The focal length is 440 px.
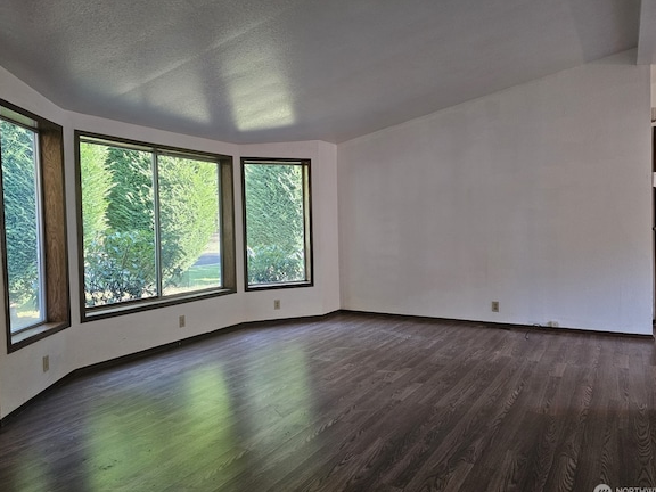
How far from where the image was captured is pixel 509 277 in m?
5.20

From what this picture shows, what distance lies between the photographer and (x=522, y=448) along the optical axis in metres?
2.41

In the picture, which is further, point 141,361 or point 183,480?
point 141,361

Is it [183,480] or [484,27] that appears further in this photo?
[484,27]

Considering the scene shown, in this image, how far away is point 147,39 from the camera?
2699 mm

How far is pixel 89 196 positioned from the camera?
4054mm

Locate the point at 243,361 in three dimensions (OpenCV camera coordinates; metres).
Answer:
(-0.81, 1.10, 4.12)

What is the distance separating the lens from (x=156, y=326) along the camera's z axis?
14.8 ft

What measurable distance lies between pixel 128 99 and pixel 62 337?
208 centimetres

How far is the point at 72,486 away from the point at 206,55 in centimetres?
272

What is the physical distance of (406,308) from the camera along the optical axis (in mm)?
5924

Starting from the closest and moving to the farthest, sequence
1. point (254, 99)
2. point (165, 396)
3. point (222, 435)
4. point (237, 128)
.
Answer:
point (222, 435) < point (165, 396) < point (254, 99) < point (237, 128)

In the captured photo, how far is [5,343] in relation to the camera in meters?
2.83

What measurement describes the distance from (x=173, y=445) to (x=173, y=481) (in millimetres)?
387

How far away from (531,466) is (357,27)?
290 centimetres

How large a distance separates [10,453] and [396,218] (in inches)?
185

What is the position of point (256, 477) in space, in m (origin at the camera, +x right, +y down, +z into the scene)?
(-0.35, 1.15, 2.16)

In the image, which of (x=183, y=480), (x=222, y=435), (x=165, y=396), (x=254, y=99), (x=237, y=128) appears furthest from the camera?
(x=237, y=128)

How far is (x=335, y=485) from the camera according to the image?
209 centimetres

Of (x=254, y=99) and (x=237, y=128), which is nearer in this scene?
(x=254, y=99)

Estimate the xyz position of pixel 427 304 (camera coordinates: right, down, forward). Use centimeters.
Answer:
(131, 77, 576)

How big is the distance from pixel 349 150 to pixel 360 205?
80 centimetres

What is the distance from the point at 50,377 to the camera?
343 cm
